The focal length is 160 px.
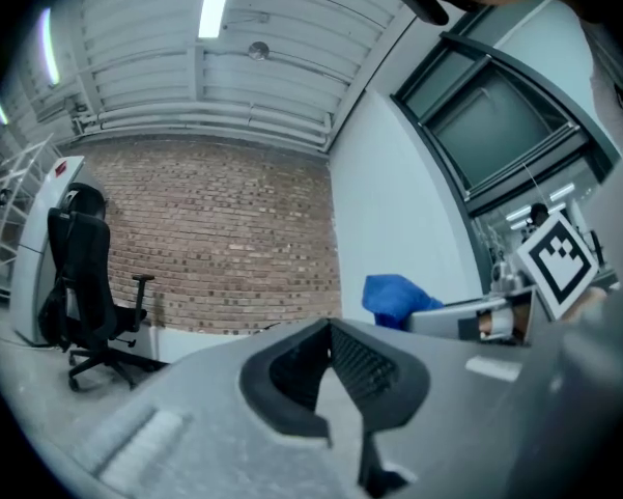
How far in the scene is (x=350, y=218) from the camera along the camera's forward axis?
1.400m

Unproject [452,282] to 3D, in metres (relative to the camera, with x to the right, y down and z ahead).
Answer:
(0.672, 0.167, 0.581)

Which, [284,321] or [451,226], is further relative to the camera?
[284,321]

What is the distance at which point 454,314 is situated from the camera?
0.098 meters

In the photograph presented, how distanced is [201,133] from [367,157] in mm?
1915

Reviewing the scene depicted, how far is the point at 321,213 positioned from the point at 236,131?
53.57 inches

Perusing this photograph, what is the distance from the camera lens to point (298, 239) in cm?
144.2

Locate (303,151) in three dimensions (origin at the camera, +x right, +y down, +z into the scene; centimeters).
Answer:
(-11.7, -125.3, 180.3)

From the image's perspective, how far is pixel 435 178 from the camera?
2.212 feet

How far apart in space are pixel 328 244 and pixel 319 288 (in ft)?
1.455

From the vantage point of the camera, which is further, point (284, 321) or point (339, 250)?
point (339, 250)

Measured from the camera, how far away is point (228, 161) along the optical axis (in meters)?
1.427

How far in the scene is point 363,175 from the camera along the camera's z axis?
1.271 meters

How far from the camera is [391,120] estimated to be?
943 millimetres

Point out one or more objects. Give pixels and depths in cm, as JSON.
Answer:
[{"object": "cloth", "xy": [399, 296], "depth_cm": 14.8}]

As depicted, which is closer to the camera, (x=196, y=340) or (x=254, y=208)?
(x=196, y=340)

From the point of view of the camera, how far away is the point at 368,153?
120.8 cm

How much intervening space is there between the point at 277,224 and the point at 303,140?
3.650 ft
